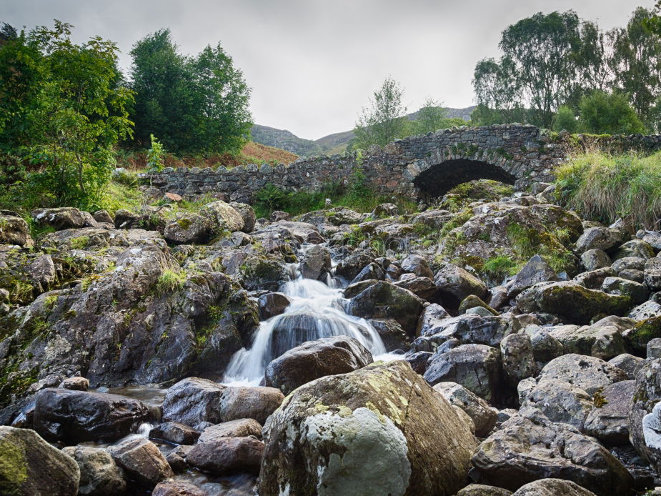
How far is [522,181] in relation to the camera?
15.8 meters

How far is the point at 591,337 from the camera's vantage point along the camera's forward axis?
13.9ft

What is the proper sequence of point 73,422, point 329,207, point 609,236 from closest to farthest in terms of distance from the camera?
point 73,422 < point 609,236 < point 329,207

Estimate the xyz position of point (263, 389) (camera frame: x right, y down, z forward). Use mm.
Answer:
(-638, 1349, 3951)

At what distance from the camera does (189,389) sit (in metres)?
4.17

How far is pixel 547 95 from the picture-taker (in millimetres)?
38119

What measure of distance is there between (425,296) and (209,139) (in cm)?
1864

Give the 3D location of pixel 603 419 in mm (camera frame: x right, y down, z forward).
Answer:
(1809, 1134, 2728)

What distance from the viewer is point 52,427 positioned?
351 centimetres

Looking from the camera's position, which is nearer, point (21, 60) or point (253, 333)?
point (253, 333)

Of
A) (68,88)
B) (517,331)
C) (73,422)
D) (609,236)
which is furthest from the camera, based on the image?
(68,88)

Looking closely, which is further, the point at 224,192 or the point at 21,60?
the point at 224,192

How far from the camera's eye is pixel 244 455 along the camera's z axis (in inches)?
119

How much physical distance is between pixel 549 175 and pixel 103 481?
53.4 ft

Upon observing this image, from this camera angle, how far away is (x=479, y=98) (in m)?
42.6

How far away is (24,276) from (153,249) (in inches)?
62.2

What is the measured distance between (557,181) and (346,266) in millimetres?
6478

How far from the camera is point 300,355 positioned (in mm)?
4281

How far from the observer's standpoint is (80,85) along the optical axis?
9.49 metres

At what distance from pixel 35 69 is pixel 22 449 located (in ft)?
36.8

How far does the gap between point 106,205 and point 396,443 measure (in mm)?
9310

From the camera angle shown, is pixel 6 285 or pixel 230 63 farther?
pixel 230 63

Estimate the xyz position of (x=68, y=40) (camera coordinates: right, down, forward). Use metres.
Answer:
(-5.77, -4.57, 9.20)
